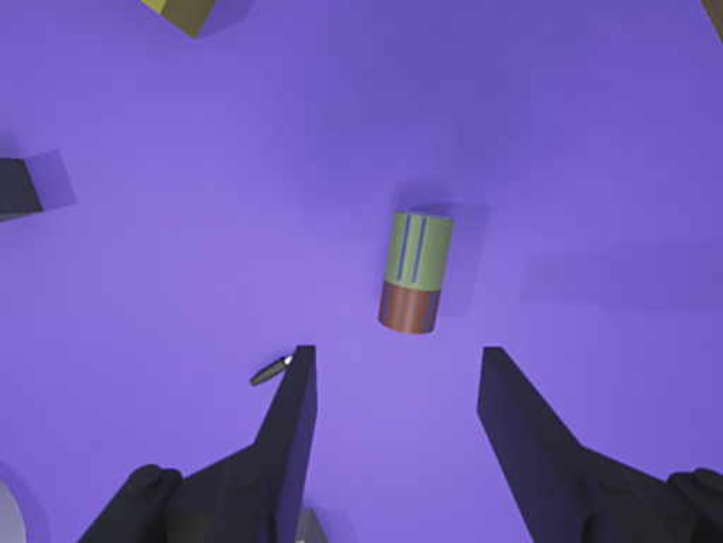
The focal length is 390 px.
Input: Farther one, the point at (446, 53) or the plug at (270, 371)?
(A) the plug at (270, 371)
(B) the point at (446, 53)
Output: A
Input: Estimate the true distance between the battery at (414, 272) and the plug at (270, 371).
(A) 4.5 cm
(B) 9.1 cm
Output: B
Input: Camera-to-battery at (414, 272) range?
(A) 10.2 cm
(B) 16.0 cm
Output: B
Input: How far from the point at (36, 41) is the point at (446, 53)?
(A) 9.5 cm
(B) 4.9 cm
(C) 18.4 cm
(D) 2.6 cm
Output: C
Input: whats closer to the camera the point at (129, 365) or the point at (500, 245)
(A) the point at (129, 365)
(B) the point at (500, 245)
Output: B
Input: Is the point at (246, 118) out past 30 cm from the camera?
(A) No
(B) Yes
Output: A
Input: Can you tell how far the point at (60, 382) is from the camera?
(A) 21.5 cm
(B) 12.5 cm
Output: A
Input: In the actual world, the point at (246, 118) is how far from the point at (500, 245)?
(A) 2.7 cm
(B) 5.9 cm
(C) 13.0 cm
Output: C
